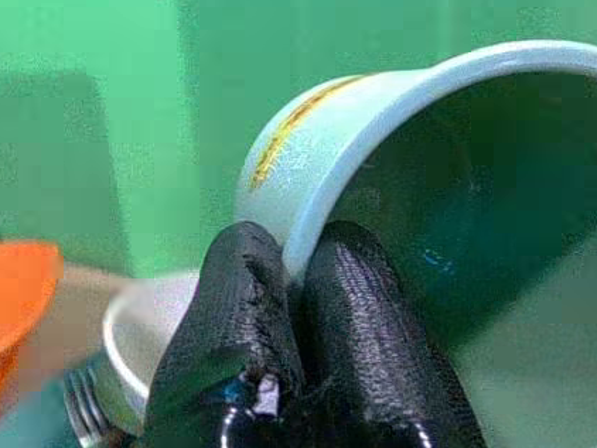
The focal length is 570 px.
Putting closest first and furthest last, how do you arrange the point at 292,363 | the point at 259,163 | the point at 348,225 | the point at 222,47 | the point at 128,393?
the point at 292,363
the point at 348,225
the point at 259,163
the point at 128,393
the point at 222,47

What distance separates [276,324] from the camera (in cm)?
6.7

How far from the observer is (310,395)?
68 millimetres

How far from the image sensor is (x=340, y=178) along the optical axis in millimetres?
82

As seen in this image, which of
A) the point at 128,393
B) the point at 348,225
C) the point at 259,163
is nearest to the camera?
the point at 348,225

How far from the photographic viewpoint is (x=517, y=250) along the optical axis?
0.142m

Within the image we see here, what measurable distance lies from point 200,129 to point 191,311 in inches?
12.37

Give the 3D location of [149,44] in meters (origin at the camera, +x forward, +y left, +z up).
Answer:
(0.365, 0.098, 0.118)

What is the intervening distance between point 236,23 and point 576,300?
0.267 m

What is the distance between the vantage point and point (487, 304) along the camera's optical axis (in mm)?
146

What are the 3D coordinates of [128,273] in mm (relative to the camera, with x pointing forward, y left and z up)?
(447, 136, -40)

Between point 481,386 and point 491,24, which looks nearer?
point 481,386

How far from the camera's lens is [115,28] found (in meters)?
0.372

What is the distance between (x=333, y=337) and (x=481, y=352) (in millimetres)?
84

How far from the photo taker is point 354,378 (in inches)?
2.46

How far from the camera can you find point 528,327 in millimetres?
133

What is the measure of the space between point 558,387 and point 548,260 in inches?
1.15

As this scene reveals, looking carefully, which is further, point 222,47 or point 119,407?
point 222,47

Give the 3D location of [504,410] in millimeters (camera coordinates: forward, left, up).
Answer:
(123, -42, -38)

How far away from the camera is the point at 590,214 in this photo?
0.392ft

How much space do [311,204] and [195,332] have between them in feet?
0.086

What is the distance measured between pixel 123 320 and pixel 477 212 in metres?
0.161

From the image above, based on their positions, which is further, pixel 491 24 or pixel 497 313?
pixel 491 24
